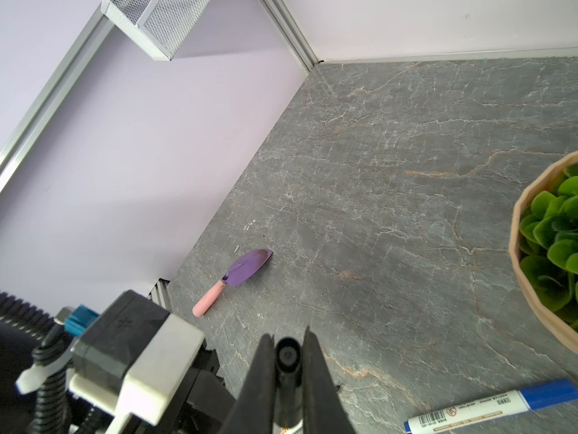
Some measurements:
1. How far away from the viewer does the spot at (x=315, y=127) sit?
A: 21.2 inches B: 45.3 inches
A
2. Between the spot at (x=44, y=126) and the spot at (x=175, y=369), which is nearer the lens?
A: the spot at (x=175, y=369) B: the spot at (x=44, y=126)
A
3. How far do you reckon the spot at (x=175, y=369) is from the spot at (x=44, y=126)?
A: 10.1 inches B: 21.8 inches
B
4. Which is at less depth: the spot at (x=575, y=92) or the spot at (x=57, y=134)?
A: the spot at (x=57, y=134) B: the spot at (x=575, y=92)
B
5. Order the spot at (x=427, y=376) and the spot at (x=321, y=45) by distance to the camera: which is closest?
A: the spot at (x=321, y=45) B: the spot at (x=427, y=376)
B
